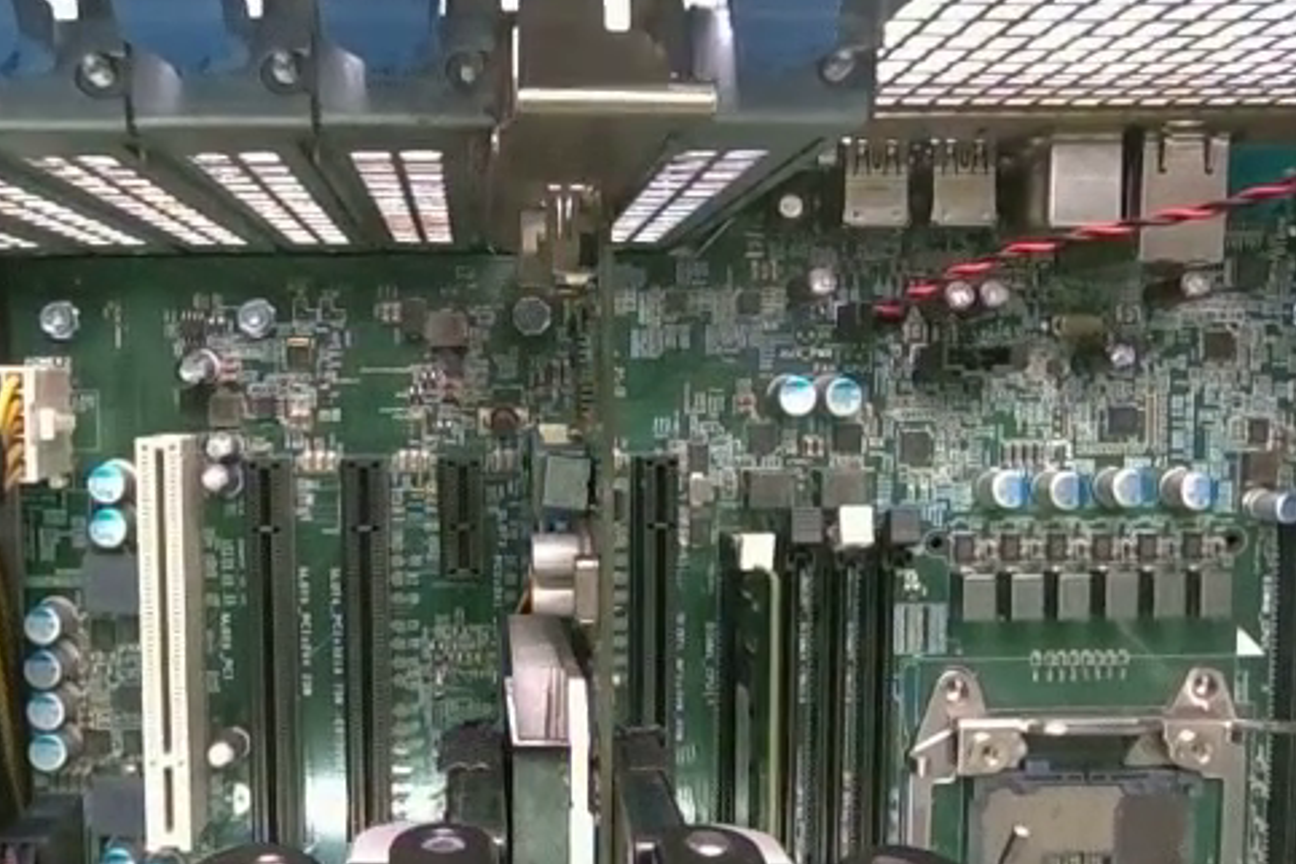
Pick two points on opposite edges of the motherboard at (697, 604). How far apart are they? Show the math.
True size ≈ 27.4 cm
Edge pixels: (31, 659), (1285, 556)
Apparent size = sqrt((1285 - 31)^2 + (659 - 556)^2) = 1258 px
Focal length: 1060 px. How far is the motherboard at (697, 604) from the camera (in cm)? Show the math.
Depth = focal length * true size / apparent size = 1060 * 27.4 / 1258 = 23.1 cm
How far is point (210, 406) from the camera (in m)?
0.226
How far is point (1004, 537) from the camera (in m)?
0.230
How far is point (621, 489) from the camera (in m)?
0.227
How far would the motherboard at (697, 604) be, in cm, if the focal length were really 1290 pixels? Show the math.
Depth = focal length * true size / apparent size = 1290 * 27.4 / 1258 = 28.1 cm
